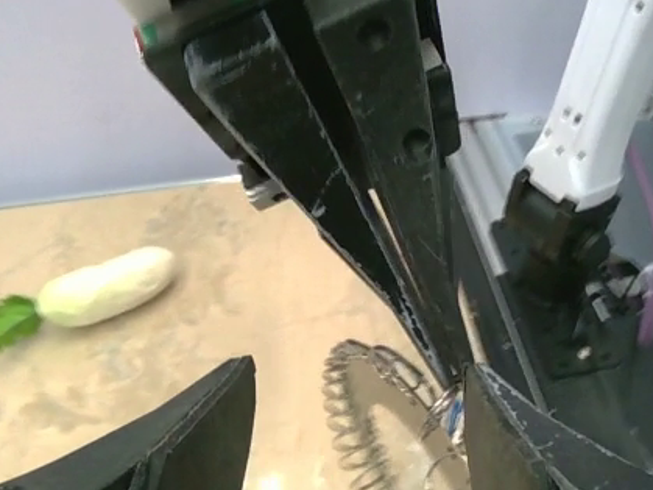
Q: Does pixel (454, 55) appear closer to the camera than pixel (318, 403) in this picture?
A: no
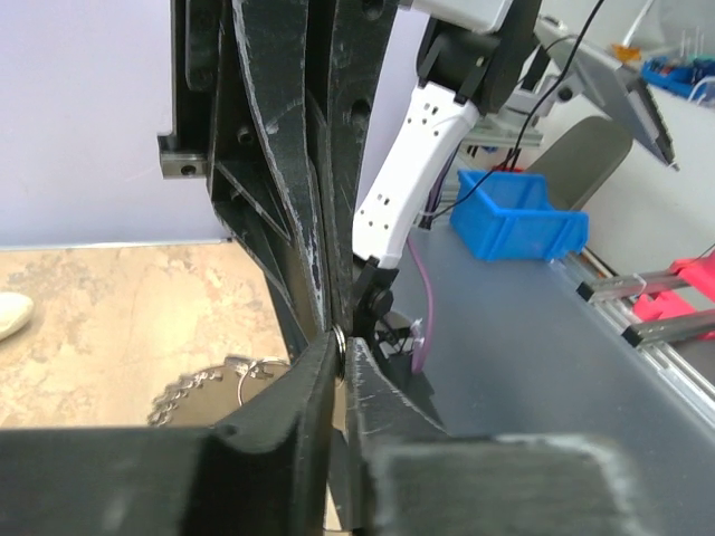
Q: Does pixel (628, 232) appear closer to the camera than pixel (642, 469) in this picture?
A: no
